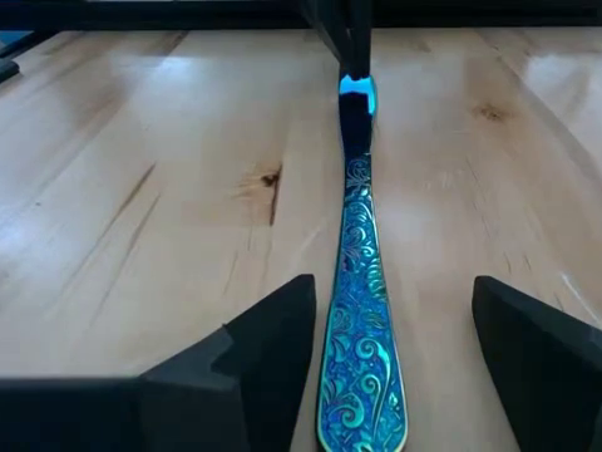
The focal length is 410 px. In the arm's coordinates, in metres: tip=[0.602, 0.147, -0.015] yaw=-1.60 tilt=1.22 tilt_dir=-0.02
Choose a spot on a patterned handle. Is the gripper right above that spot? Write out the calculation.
Patterned handle: at (361, 328)
Spot straight below the gripper: (397, 313)
Gap right in the image ≈ -0.011 m
Gap up in the image ≈ -0.010 m
Image right, in the arm's axes = (cos(yaw), sin(yaw)) = (cos(-1.60), sin(-1.60)) = (-0.029, -1.000)
Image up, in the arm's axes = (-sin(yaw), cos(yaw)) = (1.000, -0.029)
Move = gap right × image right + gap up × image up = -0.011 × (-0.029, -1.000) + (-0.010) × (1.000, -0.029) = (-0.010, 0.011) m
Goal = tip + move = (0.602, 0.147) + (-0.010, 0.011) = (0.592, 0.158) m
Length of the move = √((-0.010)² + 0.011²) = 0.015 m
Lined up (within 0.02 m)? 0.015 < 0.02, so yes
